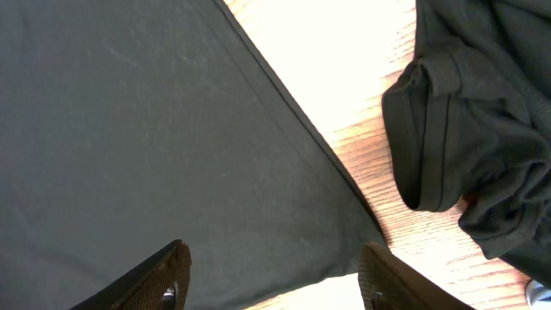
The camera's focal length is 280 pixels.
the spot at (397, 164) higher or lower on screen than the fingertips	higher
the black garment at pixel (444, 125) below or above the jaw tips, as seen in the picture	above
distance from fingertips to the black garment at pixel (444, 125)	7 in
